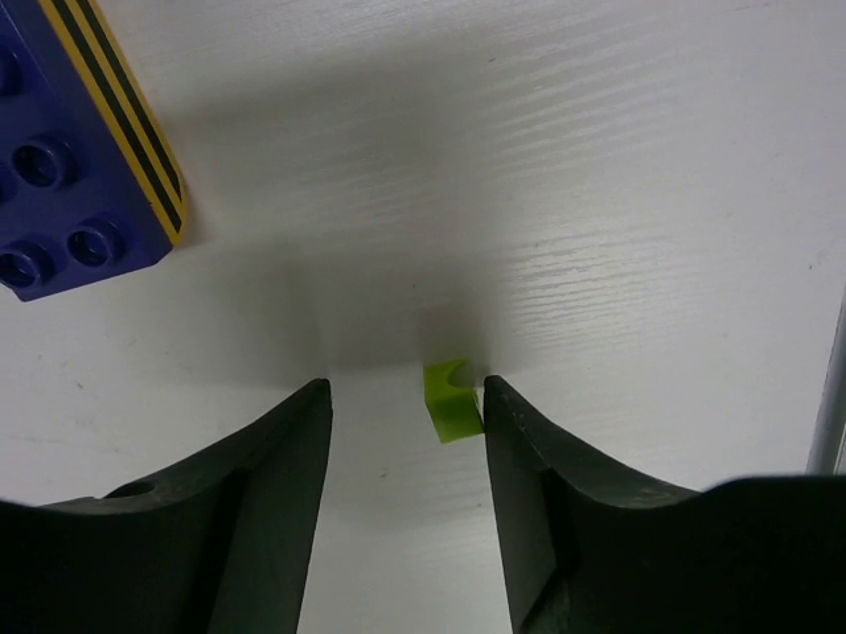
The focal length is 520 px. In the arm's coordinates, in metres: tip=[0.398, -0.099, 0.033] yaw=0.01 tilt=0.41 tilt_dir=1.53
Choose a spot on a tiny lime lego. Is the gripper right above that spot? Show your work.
Tiny lime lego: pixel (451, 399)
Going straight down, the gripper lands at: (407, 378)
Gap right in the picture ≈ 0.012 m
Gap up in the picture ≈ 0.000 m
Picture right, in the arm's axes = (cos(yaw), sin(yaw)) = (cos(0.01), sin(0.01)) = (1.000, 0.010)
Picture up, in the arm's axes = (-sin(yaw), cos(yaw)) = (-0.010, 1.000)
Move = gap right × picture right + gap up × picture up = 0.012 × (1.000, 0.010) + 0.000 × (-0.010, 1.000) = (0.012, 0.000) m
Target = tip + move = (0.398, -0.099) + (0.012, 0.000) = (0.410, -0.099) m
Length of the move = √(0.012² + 0.000²) = 0.012 m
Lined up (within 0.02 m)? 0.012 < 0.02, so yes
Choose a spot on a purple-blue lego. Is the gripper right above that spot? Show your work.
Purple-blue lego: pixel (73, 145)
Going straight down, the gripper lands at: (407, 378)
Gap right in the picture ≈ -0.056 m
Gap up in the picture ≈ 0.073 m
Picture right, in the arm's axes = (cos(yaw), sin(yaw)) = (cos(0.01), sin(0.01)) = (1.000, 0.010)
Picture up, in the arm's axes = (-sin(yaw), cos(yaw)) = (-0.010, 1.000)
Move = gap right × picture right + gap up × picture up = -0.056 × (1.000, 0.010) + 0.073 × (-0.010, 1.000) = (-0.057, 0.072) m
Target = tip + move = (0.398, -0.099) + (-0.057, 0.072) = (0.341, -0.027) m
Length of the move = √((-0.057)² + 0.072²) = 0.092 m
Lined up (within 0.02 m)? 0.092 ≥ 0.02, so no
